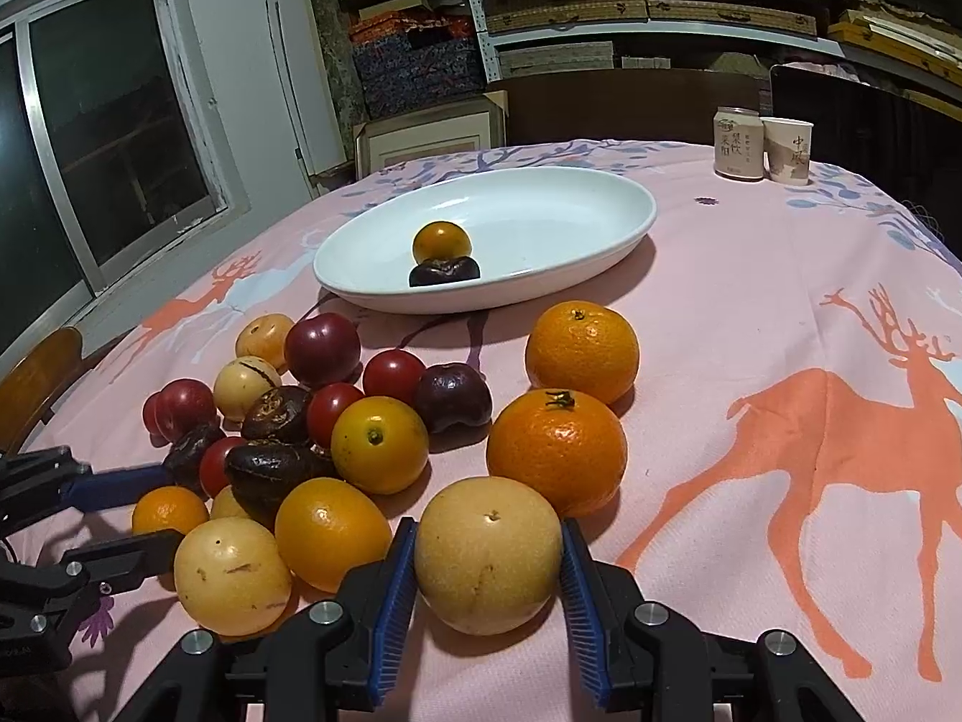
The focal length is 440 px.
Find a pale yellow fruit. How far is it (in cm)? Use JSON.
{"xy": [488, 553], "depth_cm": 9.6}
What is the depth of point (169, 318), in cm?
38.2
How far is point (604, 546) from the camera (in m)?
0.131
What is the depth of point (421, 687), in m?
0.106
